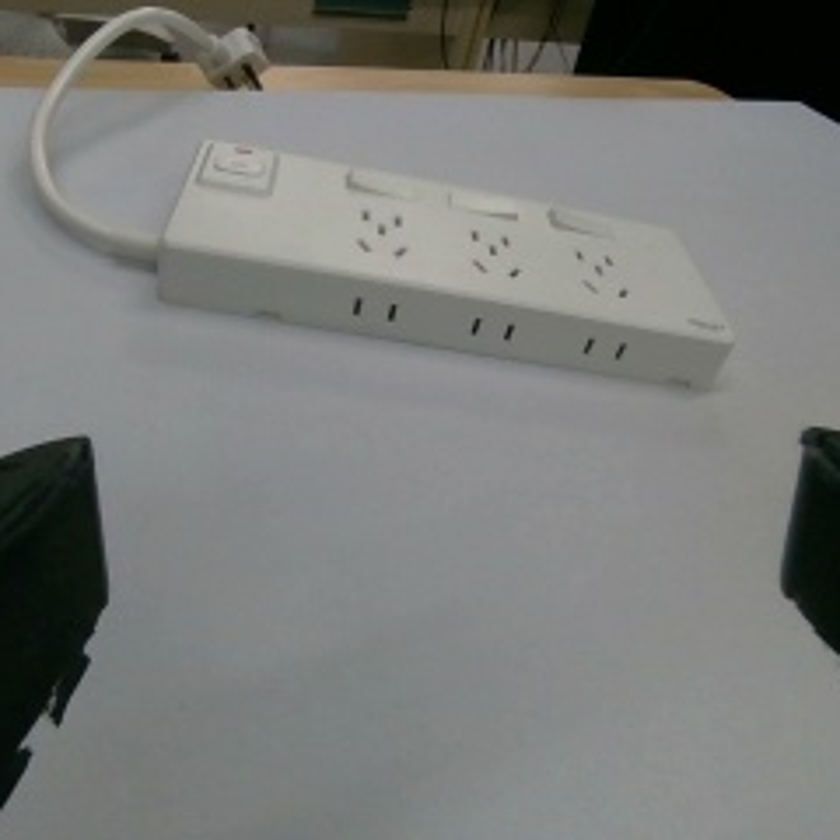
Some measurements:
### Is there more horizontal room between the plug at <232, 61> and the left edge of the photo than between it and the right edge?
no

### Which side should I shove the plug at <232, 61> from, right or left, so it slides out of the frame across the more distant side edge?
left

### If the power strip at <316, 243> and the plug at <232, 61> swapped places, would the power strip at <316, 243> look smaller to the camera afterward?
yes

